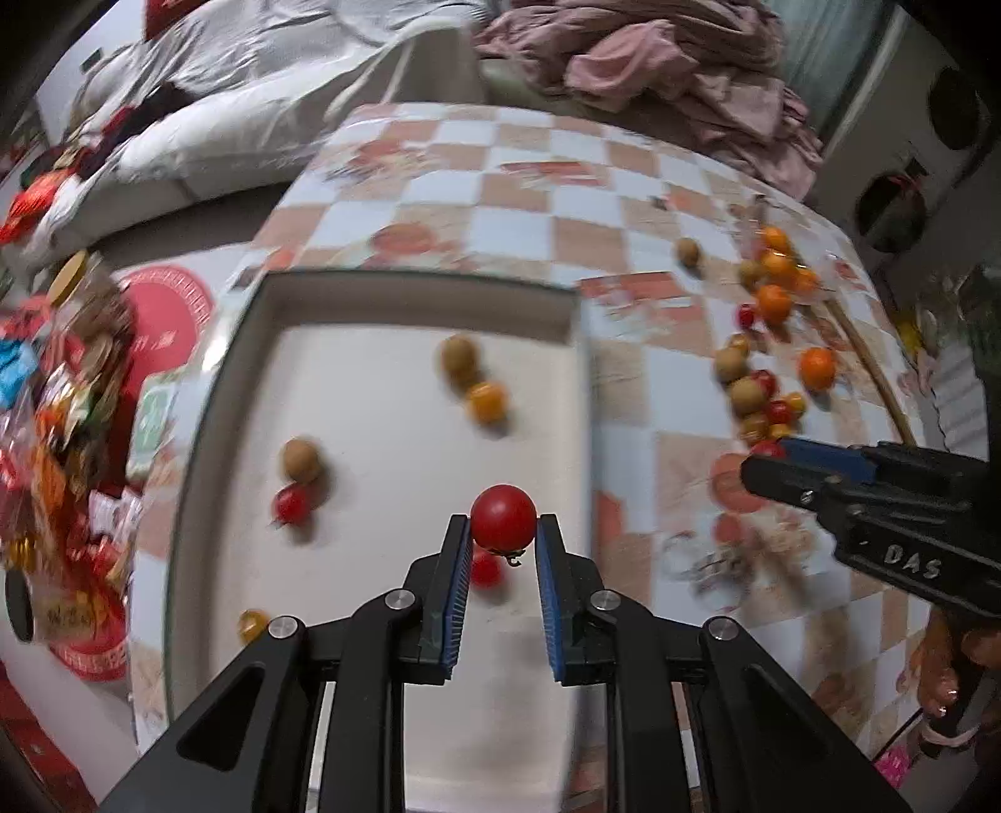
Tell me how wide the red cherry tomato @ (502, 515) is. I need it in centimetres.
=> 2.0 centimetres
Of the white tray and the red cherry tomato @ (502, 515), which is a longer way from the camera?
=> The white tray
